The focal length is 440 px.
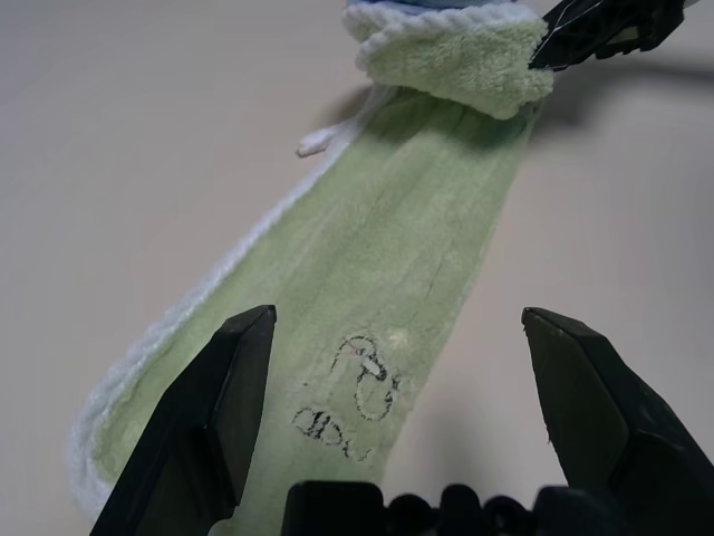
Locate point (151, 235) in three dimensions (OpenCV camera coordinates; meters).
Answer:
(-0.118, -0.022, 0.250)

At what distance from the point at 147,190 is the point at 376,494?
267mm

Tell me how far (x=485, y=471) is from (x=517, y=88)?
0.697 feet

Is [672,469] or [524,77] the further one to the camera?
[524,77]

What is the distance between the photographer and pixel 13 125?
340 millimetres

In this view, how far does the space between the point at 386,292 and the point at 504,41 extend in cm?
16.2

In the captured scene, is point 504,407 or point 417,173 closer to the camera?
point 504,407

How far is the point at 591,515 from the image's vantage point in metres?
0.059

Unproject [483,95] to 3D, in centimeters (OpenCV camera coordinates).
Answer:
(7.6, -10.8, 26.6)

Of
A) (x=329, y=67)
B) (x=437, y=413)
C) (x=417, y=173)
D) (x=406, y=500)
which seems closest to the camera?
(x=406, y=500)

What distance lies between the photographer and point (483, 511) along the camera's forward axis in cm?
6.2

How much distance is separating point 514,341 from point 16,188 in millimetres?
320

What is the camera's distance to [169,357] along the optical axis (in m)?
0.187

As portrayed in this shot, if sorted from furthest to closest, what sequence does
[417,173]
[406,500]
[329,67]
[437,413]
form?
1. [329,67]
2. [417,173]
3. [437,413]
4. [406,500]

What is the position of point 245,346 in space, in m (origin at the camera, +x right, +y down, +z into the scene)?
(-0.025, 0.017, 0.099)

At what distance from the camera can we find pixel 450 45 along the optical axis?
0.249 m

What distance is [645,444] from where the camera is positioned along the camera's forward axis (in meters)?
0.073

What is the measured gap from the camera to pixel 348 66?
0.388m

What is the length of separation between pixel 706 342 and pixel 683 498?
0.166 m

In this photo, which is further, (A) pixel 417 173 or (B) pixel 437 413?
(A) pixel 417 173

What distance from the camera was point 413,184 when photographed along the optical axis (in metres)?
0.249

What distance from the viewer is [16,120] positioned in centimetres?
34.5

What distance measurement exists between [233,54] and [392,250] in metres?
0.308
